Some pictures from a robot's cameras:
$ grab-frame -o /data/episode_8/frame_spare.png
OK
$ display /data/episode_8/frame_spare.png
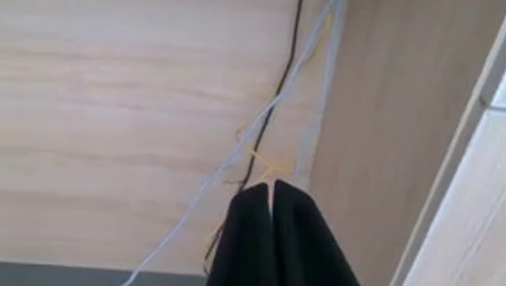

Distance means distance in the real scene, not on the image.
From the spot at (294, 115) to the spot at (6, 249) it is 0.68m.
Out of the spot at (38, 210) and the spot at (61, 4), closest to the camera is the spot at (61, 4).
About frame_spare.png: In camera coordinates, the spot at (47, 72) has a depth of 0.96m.
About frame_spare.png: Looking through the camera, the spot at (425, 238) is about 0.49m away.
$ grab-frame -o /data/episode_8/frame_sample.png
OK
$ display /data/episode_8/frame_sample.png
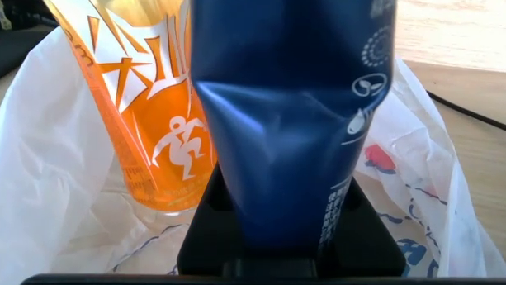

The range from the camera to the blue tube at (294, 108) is 0.05m.
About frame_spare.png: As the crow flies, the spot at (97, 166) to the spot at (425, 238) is 0.73m.
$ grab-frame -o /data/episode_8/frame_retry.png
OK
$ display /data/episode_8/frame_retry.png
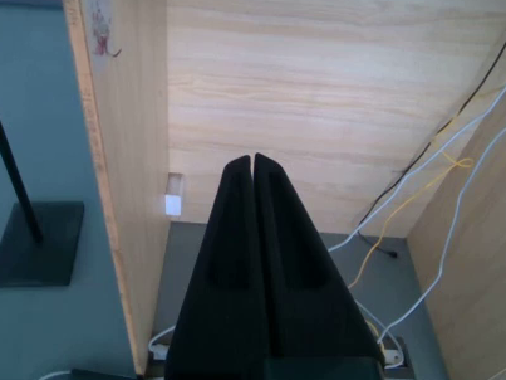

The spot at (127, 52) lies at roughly 0.51m from the camera.
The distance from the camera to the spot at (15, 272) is 1.04m.
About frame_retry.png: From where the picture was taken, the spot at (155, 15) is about 0.69m away.
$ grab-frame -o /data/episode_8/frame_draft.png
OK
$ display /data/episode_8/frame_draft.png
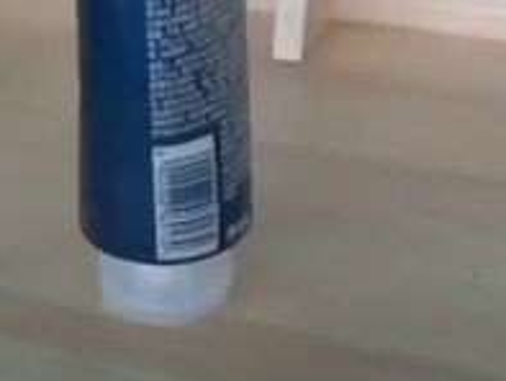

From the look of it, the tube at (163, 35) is 0.22m from the camera.
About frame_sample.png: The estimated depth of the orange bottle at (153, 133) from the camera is 0.13m.
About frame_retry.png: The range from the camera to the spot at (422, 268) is 1.21m.
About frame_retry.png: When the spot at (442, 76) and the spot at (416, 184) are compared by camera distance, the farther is the spot at (416, 184).
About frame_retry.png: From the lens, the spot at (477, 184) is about 1.01m away.
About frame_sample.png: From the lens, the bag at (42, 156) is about 0.13m away.
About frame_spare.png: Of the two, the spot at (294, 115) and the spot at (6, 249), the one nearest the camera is the spot at (294, 115).
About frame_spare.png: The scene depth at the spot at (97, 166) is 1.08m.
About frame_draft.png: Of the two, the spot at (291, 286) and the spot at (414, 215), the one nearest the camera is the spot at (291, 286).
